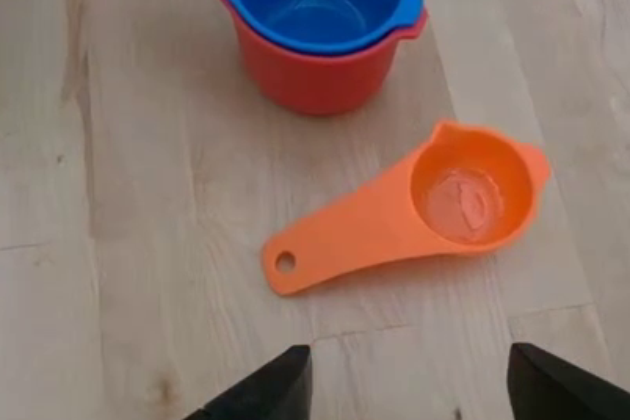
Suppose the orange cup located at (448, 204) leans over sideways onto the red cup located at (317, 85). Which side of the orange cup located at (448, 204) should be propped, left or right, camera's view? Left.
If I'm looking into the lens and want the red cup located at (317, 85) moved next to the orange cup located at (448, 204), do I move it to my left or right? Left.
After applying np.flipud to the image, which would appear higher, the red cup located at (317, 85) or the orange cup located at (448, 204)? The orange cup.
